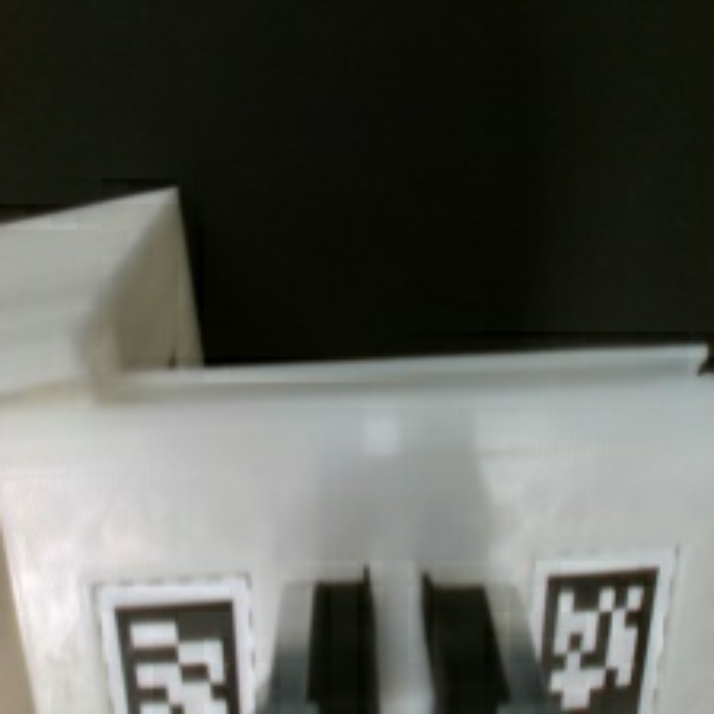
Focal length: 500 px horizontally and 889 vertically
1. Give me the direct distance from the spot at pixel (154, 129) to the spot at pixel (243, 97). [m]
0.022 m
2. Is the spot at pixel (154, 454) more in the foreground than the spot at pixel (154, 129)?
yes
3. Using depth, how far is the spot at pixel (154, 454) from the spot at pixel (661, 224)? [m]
0.131 m
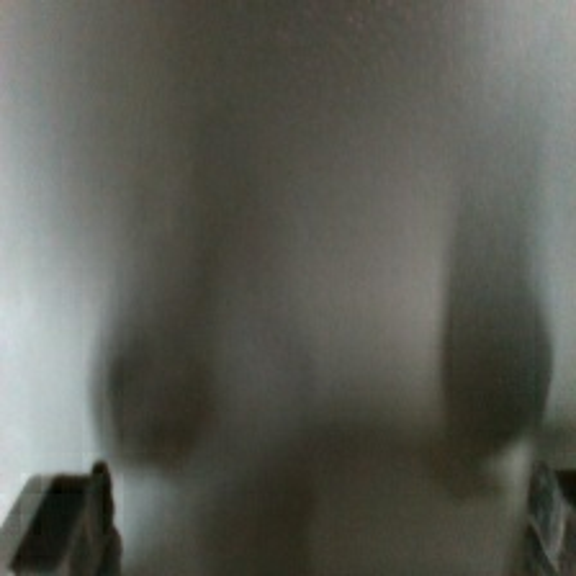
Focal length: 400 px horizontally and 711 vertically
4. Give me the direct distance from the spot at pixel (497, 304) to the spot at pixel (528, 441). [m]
0.022 m
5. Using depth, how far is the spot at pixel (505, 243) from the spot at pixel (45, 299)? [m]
0.089 m
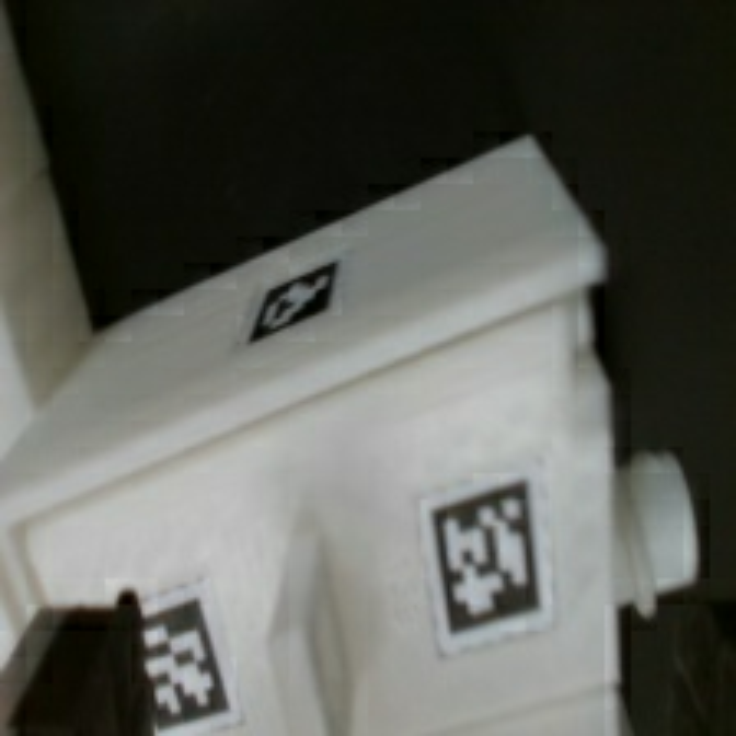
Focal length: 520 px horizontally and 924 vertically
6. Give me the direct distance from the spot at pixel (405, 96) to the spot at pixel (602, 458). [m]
0.075 m
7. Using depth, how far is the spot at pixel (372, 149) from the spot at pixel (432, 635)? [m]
0.076 m
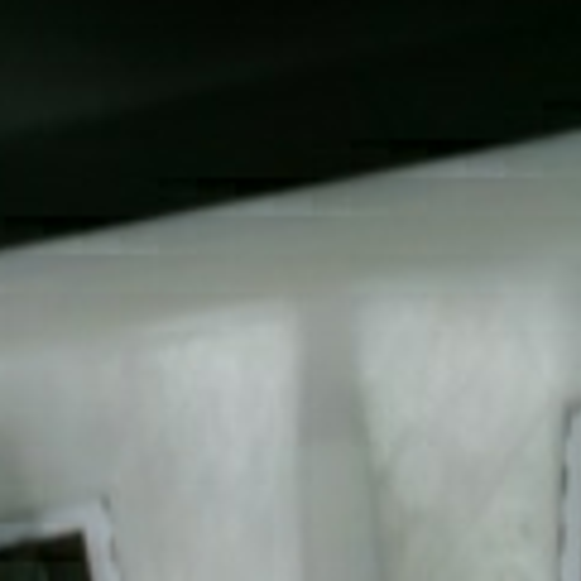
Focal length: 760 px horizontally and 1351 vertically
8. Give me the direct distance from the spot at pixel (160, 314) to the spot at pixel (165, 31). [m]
0.017 m
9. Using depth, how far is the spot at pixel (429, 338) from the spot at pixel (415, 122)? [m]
0.015 m
